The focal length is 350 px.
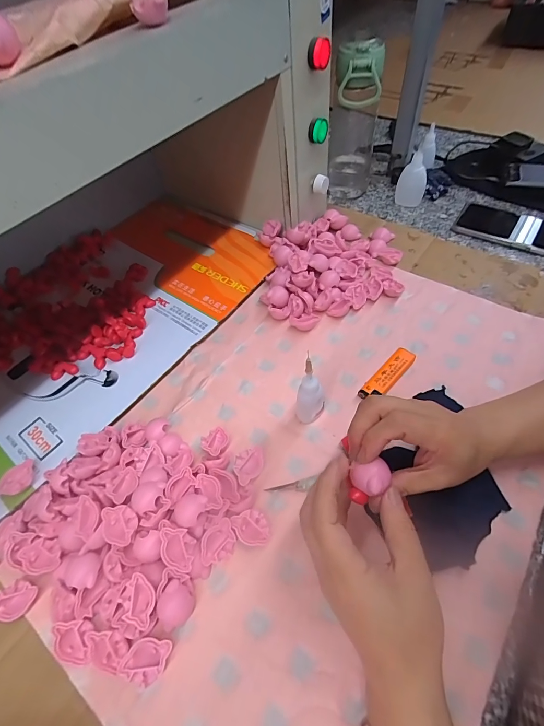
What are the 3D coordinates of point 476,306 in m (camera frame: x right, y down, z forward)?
(0.260, -0.072, 0.440)

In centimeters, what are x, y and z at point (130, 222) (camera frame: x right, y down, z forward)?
(-23.4, -23.3, 57.2)

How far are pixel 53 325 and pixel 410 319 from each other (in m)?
0.464

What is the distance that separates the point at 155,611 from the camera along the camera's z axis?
273mm

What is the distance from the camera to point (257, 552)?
0.995ft

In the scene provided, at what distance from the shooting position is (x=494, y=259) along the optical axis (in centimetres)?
48.8

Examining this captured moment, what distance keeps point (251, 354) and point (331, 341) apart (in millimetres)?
101

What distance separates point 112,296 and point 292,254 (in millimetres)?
253

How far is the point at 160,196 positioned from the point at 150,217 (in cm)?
5.8

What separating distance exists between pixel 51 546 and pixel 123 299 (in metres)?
0.296

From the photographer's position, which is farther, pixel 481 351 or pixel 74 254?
pixel 74 254

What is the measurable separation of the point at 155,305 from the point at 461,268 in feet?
1.397

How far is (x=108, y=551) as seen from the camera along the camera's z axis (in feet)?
0.963

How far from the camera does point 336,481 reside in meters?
0.230

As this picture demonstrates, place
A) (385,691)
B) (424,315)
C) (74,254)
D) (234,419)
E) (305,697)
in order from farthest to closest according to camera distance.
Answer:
(74,254) → (424,315) → (234,419) → (305,697) → (385,691)

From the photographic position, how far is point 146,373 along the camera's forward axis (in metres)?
0.412

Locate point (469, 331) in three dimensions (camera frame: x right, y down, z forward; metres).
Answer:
(0.240, -0.038, 0.420)

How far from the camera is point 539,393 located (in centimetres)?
31.4

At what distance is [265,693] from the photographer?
25.3 cm

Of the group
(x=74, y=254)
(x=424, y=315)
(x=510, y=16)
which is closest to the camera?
(x=424, y=315)

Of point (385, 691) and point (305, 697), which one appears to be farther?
point (305, 697)

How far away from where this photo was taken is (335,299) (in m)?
0.456

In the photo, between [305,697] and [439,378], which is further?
[439,378]
